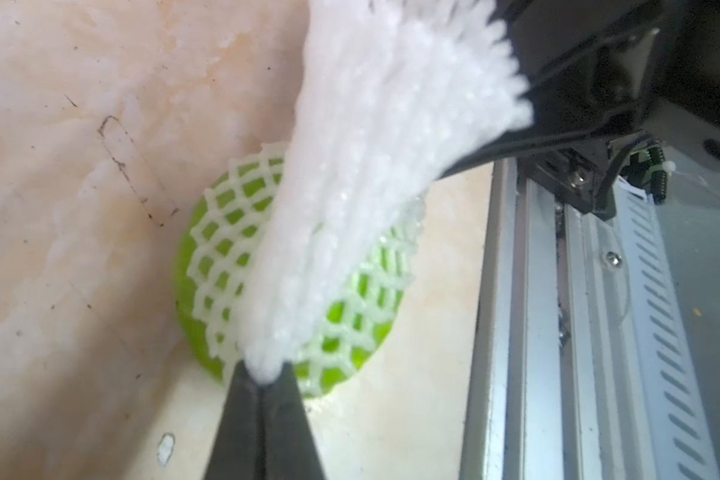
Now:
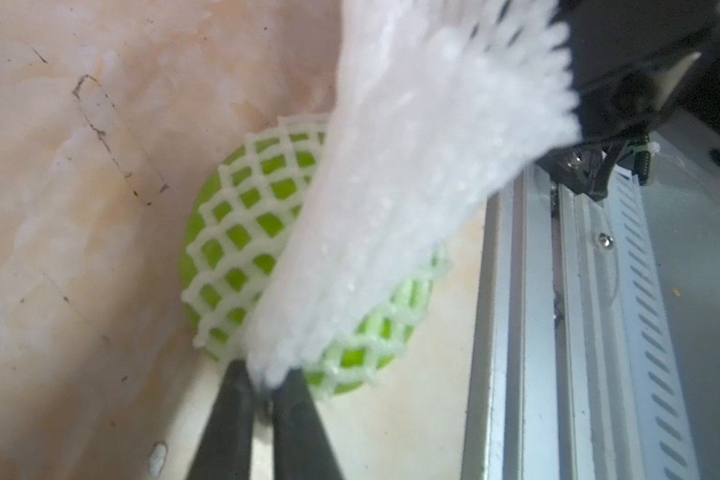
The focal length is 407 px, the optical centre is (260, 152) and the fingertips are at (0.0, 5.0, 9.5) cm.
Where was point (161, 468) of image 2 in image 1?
[168, 457]
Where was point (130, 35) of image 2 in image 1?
[148, 80]
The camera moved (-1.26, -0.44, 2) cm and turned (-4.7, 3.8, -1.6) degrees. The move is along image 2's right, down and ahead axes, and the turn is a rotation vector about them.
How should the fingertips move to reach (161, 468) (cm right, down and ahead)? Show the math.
Match in image 1: (168, 457)
Lens distortion: small
With the camera's turn undone = (168, 457) rotated by (4.7, -3.8, 1.6) degrees = (137, 410)
Parallax in y = 410 - 468 = -58 px
Pixels from centre = 410 - 152 = 258 px
Depth = (focal length × move down - pixels from centre × move ahead) / parallax = (407 × (-0.44) - 258 × 2) / (-58) = (-179.08 - 516) / (-58) = -695.08 / (-58) = 12.0 cm
Right of the camera ≈ -2.9 cm
Down from the camera ≈ 8.7 cm
Offset = (right, down, depth) - fingertips = (-2.9, 8.7, 12.0) - (0.0, 5.0, 9.5) = (-2.9, 3.7, 2.5) cm
Is that point where the fingertips would close? no
